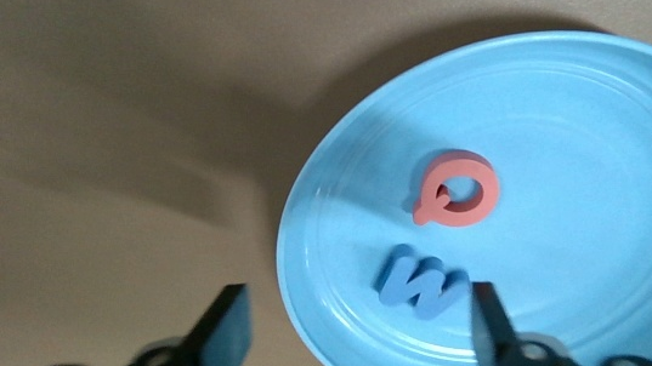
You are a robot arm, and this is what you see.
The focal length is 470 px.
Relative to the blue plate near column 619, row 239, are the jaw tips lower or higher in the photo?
In the photo, the jaw tips appear lower than the blue plate near column 619, row 239.
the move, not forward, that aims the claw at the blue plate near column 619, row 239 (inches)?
Shift 4.4 inches right and 0.2 inches up.
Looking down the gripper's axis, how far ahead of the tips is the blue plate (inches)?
Something like 1.7 inches.
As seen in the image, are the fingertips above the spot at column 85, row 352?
Yes.
